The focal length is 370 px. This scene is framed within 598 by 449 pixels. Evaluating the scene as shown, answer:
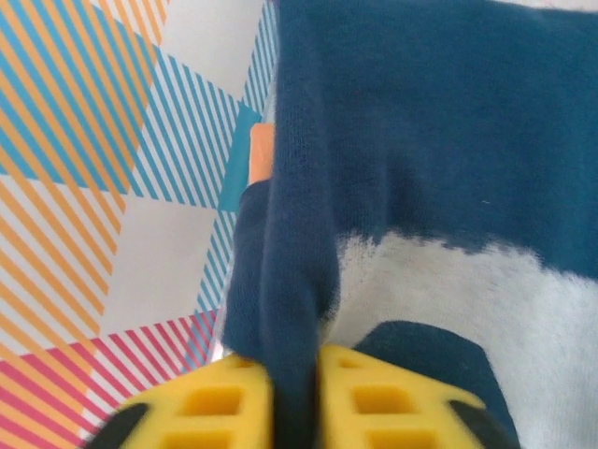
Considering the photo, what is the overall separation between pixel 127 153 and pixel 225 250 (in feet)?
0.43

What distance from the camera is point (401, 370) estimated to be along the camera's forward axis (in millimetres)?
75

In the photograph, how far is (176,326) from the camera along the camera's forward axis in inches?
11.02

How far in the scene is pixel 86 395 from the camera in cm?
21.9

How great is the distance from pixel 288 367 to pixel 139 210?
0.18 meters

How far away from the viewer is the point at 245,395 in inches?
2.62

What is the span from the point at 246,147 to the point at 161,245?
0.11m

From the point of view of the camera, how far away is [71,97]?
0.570 feet

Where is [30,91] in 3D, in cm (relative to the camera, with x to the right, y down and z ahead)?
(-11.5, -5.8, 15.8)

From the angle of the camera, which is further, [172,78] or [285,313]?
[172,78]

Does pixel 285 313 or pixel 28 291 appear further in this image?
pixel 28 291

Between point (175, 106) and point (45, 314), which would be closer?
point (45, 314)

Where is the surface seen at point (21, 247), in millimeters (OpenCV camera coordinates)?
(-126, 10, 168)

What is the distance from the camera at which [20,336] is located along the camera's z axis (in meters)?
0.18

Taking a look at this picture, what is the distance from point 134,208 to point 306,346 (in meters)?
0.18

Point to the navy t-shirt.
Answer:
(420, 122)

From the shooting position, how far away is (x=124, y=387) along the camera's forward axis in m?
0.25

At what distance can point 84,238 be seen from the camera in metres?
0.20
